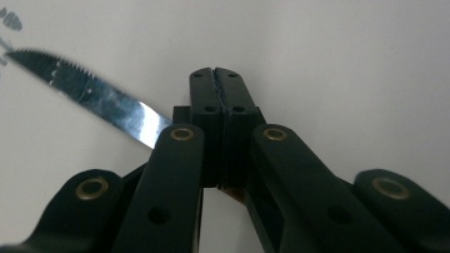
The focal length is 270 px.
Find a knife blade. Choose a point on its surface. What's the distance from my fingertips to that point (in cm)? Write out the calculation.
Where the fingertips would meet: pixel (219, 107), depth ≈ 11.2 cm
Knife blade: pixel (85, 89), depth ≈ 12.6 cm
Forward = object depth − fingertip depth = 12.6 − 11.2 = 1.4 cm
Right of the fingertips ≈ -6.1 cm
Down from the fingertips ≈ -0.8 cm
Distance = √(forward² + right² + down²) = √(1.4² + (-6.1)² + (-0.8)²) = 6.3 cm
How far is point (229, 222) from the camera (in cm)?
10.1
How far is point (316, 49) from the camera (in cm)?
10.7
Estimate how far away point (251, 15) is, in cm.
11.6
